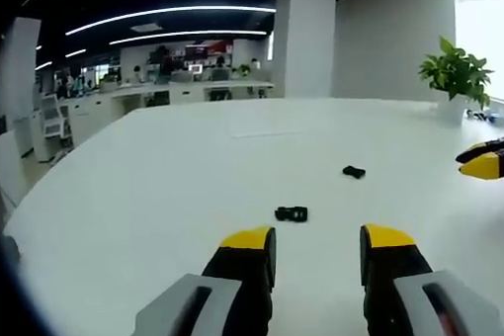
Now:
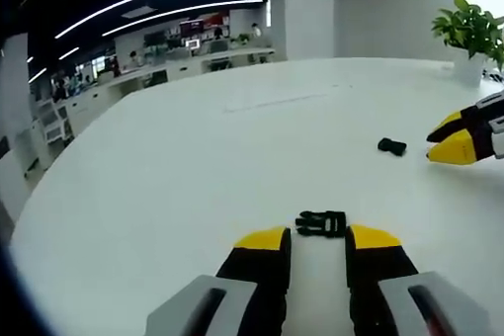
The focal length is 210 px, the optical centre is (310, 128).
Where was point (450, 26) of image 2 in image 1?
[435, 69]
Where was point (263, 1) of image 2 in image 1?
[266, 34]
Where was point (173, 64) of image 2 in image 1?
[176, 86]
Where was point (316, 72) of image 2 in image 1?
[307, 111]
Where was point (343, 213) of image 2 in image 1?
[306, 208]
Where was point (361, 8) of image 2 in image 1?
[359, 48]
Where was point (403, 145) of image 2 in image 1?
[363, 171]
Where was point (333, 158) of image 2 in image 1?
[307, 176]
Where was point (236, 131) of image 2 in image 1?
[238, 153]
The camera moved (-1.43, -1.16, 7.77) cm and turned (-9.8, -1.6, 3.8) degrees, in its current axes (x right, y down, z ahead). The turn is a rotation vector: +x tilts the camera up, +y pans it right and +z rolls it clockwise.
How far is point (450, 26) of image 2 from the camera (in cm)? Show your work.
Match in image 1: (435, 69)
Lens distortion: too large to triangulate
Depth by eye: about 64.7 cm
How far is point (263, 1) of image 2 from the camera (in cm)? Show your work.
Match in image 1: (266, 34)
Lens distortion: too large to triangulate
Depth by eye: about 426.6 cm
